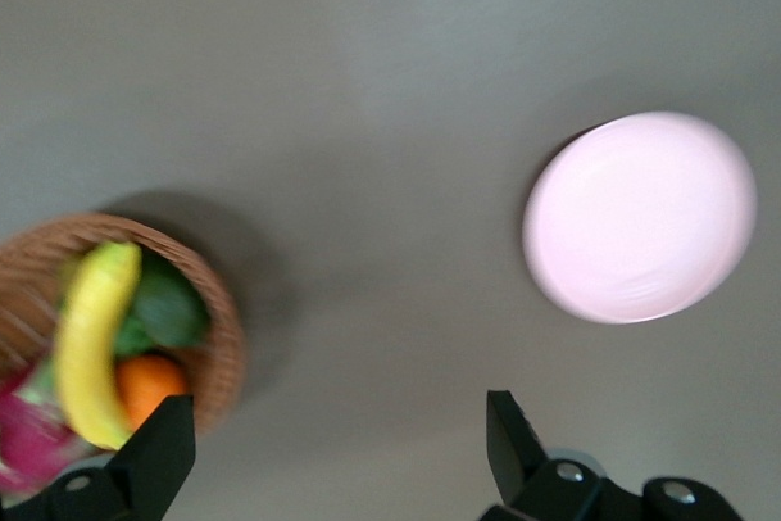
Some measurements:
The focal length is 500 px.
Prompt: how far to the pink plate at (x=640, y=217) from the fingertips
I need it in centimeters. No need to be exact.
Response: 41 centimeters

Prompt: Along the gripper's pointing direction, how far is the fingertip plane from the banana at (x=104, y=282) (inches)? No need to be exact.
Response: 10 inches

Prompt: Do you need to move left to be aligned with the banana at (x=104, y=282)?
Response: Yep

